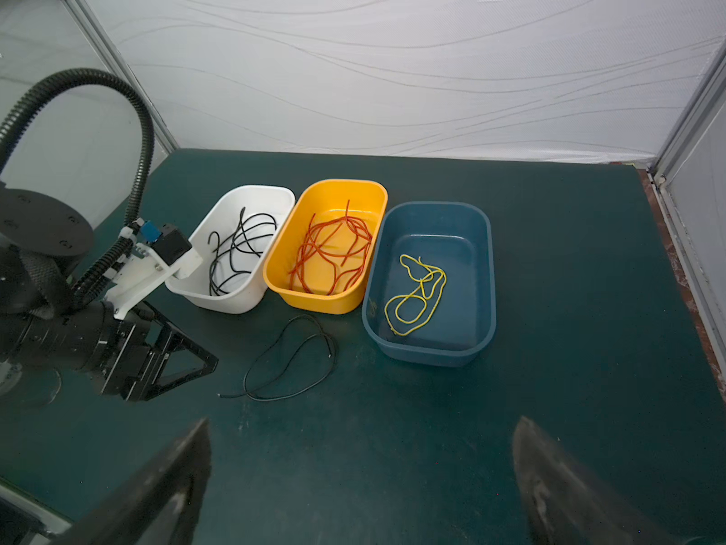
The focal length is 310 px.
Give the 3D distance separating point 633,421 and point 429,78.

22.8 inches.

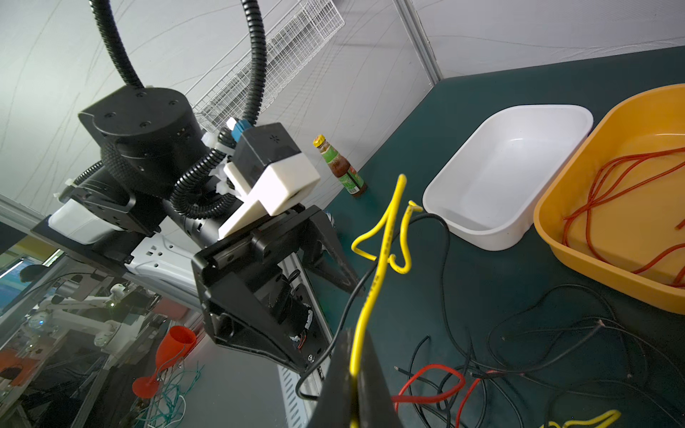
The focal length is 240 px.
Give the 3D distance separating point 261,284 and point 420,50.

33.6 inches.

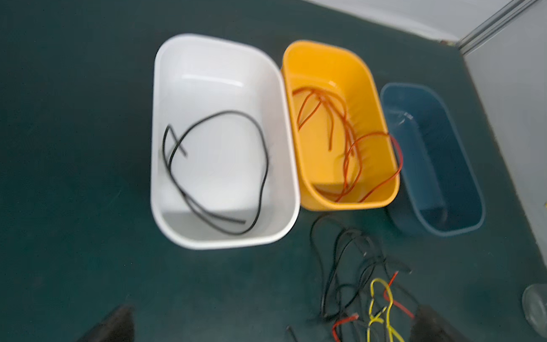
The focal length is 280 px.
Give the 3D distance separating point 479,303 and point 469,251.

3.2 inches.

